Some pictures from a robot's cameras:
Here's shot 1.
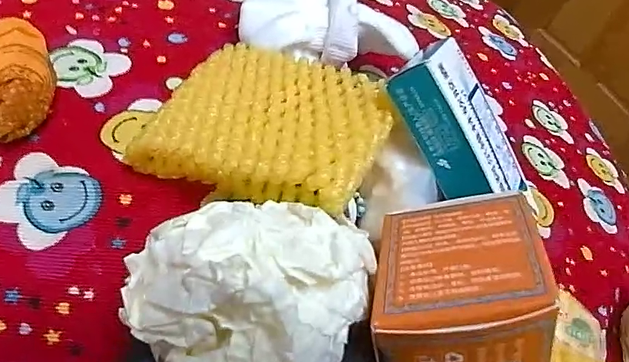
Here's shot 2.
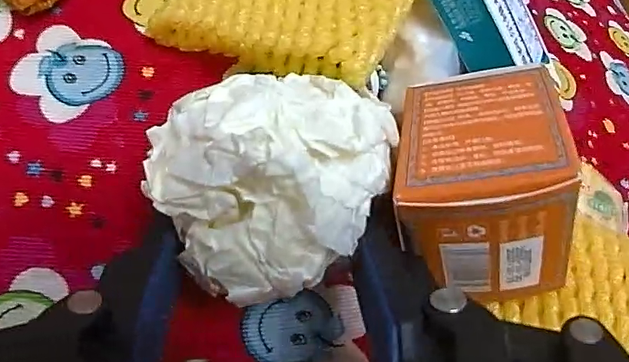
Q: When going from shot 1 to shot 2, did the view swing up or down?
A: down
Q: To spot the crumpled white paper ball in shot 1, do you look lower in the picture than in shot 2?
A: yes
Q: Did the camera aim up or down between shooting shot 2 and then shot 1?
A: up
